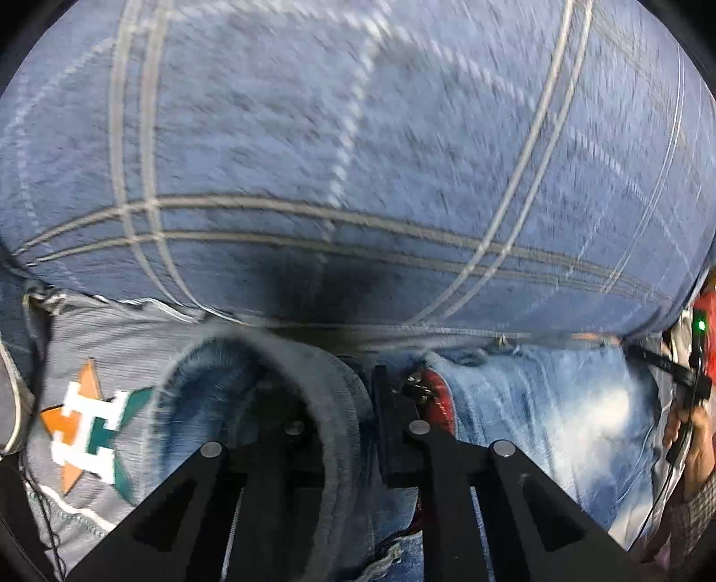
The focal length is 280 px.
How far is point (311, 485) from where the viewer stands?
0.233 ft

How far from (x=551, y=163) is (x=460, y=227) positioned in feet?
0.158

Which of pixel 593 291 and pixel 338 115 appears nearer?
pixel 338 115

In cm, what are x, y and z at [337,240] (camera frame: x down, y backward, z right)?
(-2.1, -9.6, -0.7)

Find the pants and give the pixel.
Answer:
(560, 417)

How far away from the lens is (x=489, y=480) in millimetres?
60

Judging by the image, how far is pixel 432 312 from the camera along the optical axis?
137 mm

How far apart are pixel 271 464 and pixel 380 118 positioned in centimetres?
10.1

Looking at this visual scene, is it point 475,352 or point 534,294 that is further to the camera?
point 475,352

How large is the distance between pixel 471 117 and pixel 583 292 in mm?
150

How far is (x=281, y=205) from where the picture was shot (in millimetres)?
81

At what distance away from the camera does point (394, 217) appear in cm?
9.0

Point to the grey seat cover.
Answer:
(112, 340)

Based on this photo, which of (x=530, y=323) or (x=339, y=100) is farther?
(x=530, y=323)

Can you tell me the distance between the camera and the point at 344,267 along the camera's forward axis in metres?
0.108

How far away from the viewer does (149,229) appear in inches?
3.04

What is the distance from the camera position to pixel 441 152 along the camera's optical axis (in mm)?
74

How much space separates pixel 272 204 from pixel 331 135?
0.094ft

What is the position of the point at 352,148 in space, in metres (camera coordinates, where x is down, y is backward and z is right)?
(-0.044, -0.071, -0.001)
